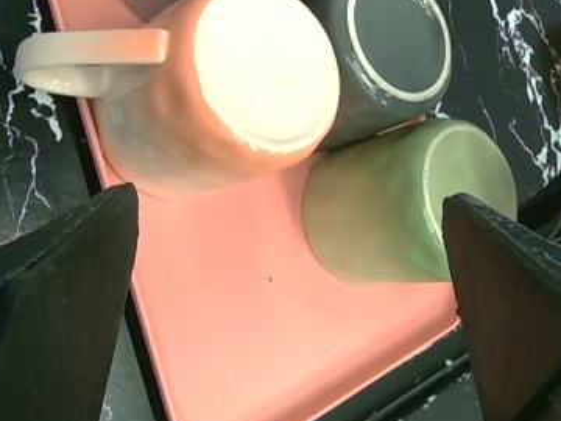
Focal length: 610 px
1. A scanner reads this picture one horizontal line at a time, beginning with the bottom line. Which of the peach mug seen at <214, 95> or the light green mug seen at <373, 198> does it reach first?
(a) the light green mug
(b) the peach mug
a
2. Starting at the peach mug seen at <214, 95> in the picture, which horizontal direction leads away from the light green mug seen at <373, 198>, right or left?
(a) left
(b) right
a
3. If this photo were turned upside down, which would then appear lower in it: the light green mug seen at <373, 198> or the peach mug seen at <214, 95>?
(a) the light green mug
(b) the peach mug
b
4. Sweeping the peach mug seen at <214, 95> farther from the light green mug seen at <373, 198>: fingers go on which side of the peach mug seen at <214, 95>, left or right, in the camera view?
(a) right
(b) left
a
